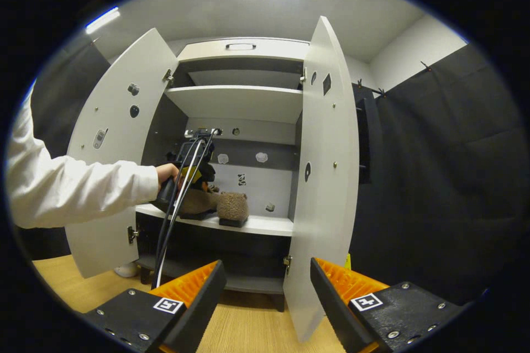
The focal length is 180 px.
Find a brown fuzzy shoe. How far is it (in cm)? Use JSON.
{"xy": [233, 210], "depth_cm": 42.1}
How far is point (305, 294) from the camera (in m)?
0.23
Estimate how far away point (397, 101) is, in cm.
78.3
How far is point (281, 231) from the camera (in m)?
0.43
